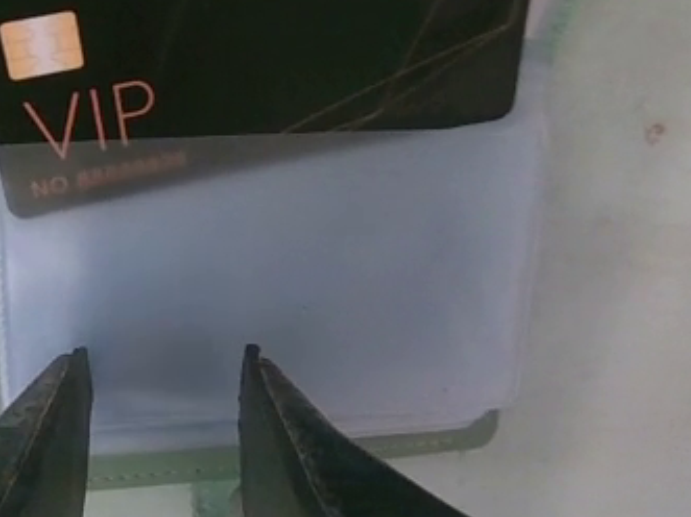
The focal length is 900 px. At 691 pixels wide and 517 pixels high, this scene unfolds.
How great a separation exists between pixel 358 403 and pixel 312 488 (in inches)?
3.06

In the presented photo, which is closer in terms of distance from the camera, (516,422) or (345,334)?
(345,334)

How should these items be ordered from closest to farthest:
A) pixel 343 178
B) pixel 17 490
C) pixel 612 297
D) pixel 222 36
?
pixel 17 490, pixel 222 36, pixel 343 178, pixel 612 297

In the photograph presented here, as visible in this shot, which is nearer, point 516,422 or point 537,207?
point 537,207

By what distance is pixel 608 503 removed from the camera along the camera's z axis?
22.1 centimetres

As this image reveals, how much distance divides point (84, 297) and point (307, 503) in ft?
0.231

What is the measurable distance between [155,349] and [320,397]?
0.105 ft

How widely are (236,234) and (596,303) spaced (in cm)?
8.5

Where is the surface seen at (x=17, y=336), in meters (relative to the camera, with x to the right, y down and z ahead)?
(-0.054, 0.013, 0.142)

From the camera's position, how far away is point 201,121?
5.36 inches

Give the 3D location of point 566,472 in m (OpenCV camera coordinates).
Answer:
(0.048, 0.048, 0.212)

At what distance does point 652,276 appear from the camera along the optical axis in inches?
7.89

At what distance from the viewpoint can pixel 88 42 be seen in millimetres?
123

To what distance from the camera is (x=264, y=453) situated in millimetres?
109

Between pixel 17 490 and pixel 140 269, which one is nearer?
pixel 17 490

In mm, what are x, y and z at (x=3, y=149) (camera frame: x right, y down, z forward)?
(-51, -16, 127)

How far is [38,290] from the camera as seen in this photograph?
140mm

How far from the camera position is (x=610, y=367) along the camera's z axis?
205mm

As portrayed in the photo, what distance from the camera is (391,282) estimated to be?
160 mm

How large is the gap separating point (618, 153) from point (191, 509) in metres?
0.109

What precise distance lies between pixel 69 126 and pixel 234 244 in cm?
3.4

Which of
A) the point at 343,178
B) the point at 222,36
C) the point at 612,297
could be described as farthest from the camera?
the point at 612,297

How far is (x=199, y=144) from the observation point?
0.138m
